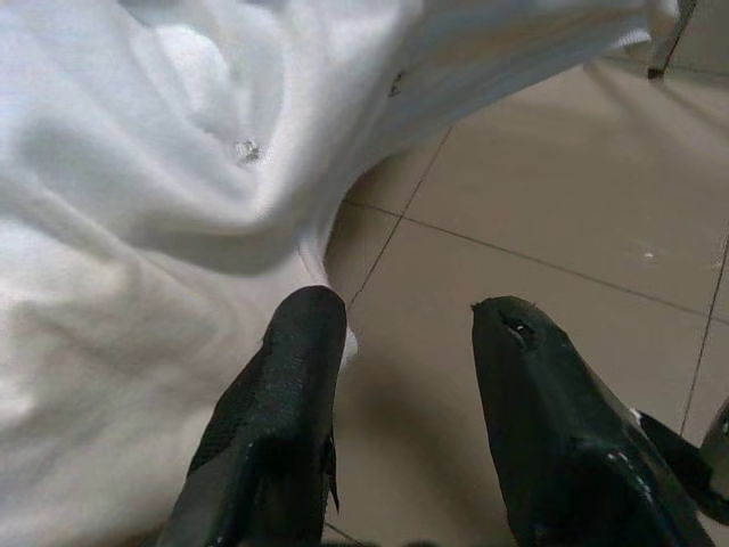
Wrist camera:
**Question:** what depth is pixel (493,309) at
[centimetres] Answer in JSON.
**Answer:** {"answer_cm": 8.7}

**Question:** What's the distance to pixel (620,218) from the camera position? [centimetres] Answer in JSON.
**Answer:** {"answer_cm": 87.0}

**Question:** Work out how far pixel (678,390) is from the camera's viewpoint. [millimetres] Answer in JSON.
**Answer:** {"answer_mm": 721}

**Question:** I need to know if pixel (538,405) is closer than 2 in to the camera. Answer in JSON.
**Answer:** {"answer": false}

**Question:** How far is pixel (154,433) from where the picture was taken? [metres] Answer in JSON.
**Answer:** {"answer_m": 0.115}

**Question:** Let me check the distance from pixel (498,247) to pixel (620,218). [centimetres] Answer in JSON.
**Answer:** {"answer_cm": 23.9}

